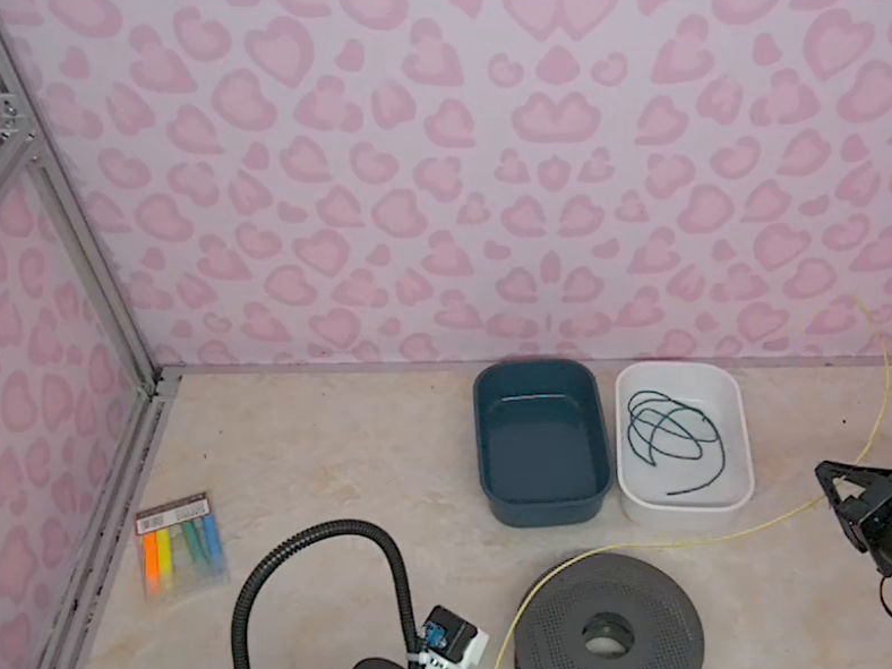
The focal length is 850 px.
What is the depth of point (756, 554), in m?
1.034
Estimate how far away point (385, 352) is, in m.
1.252
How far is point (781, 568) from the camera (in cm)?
102.5
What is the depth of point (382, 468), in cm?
111.9
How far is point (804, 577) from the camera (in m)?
1.014
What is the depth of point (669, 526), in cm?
106.9
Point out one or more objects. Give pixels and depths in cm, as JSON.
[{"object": "dark teal plastic tray", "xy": [545, 422], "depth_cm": 117.1}, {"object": "dark green cable", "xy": [718, 431], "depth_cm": 115.2}, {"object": "white plastic tray", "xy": [684, 451], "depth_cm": 112.4}]
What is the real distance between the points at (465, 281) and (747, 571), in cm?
52.5
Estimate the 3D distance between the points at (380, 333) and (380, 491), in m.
0.254
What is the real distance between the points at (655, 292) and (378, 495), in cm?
47.1
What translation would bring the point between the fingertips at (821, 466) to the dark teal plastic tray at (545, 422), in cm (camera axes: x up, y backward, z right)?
4.9, -37.1, -24.5
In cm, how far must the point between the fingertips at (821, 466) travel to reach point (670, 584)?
22.1
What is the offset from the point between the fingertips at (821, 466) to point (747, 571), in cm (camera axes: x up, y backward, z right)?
-13.2, -21.6, -0.8
